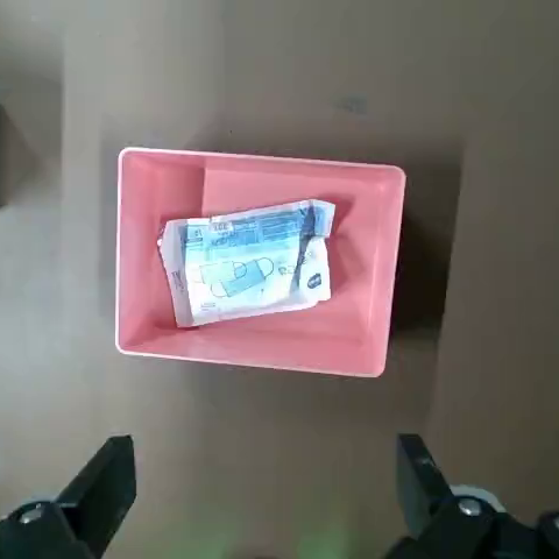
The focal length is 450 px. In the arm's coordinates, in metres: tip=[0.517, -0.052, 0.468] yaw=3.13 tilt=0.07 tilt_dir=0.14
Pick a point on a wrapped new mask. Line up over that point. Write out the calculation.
Wrapped new mask: at (247, 263)
Going straight down, the gripper lands at: (310, 282)
Gap right in the image ≈ -0.081 m
Gap up in the image ≈ 0.023 m
Image right, in the arm's axes = (cos(yaw), sin(yaw)) = (cos(3.13), sin(3.13)) = (-1.000, 0.012)
Image up, in the arm's axes = (-sin(yaw), cos(yaw)) = (-0.012, -1.000)
Move = gap right × image right + gap up × image up = -0.081 × (-1.000, 0.012) + 0.023 × (-0.012, -1.000) = (0.081, -0.024) m
Goal = tip + move = (0.517, -0.052) + (0.081, -0.024) = (0.598, -0.076) m
Length of the move = √(0.081² + (-0.024)²) = 0.084 m
Lined up before moving (within 0.02 m)? 0.084 ≥ 0.02, so no
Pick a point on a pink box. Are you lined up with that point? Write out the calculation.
Pink box: at (256, 349)
Going straight down, the gripper lands at: (310, 282)
Gap right in the image ≈ -0.066 m
Gap up in the image ≈ -0.083 m
Image right, in the arm's axes = (cos(yaw), sin(yaw)) = (cos(3.13), sin(3.13)) = (-1.000, 0.012)
Image up, in the arm's axes = (-sin(yaw), cos(yaw)) = (-0.012, -1.000)
Move = gap right × image right + gap up × image up = -0.066 × (-1.000, 0.012) + (-0.083) × (-0.012, -1.000) = (0.067, 0.082) m
Goal = tip + move = (0.517, -0.052) + (0.067, 0.082) = (0.584, 0.030) m
Length of the move = √(0.067² + 0.082²) = 0.106 m
Lined up (within 0.02 m)? 0.106 ≥ 0.02, so no
